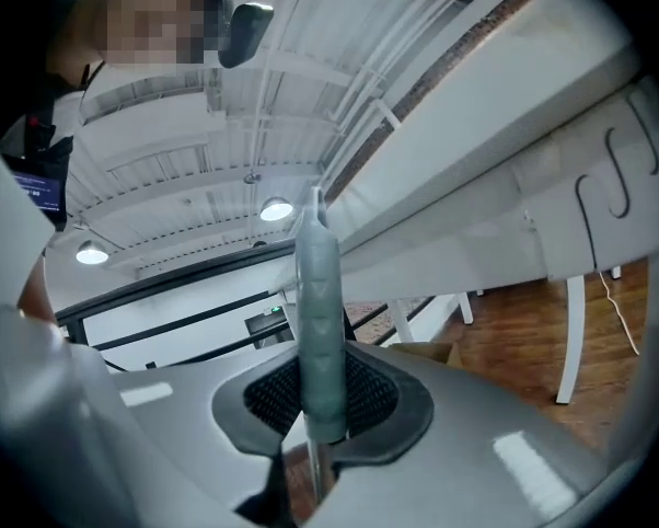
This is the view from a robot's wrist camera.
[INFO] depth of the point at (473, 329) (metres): 0.86
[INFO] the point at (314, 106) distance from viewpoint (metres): 1.73
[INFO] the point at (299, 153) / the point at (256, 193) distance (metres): 1.27
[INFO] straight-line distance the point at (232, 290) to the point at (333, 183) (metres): 4.14
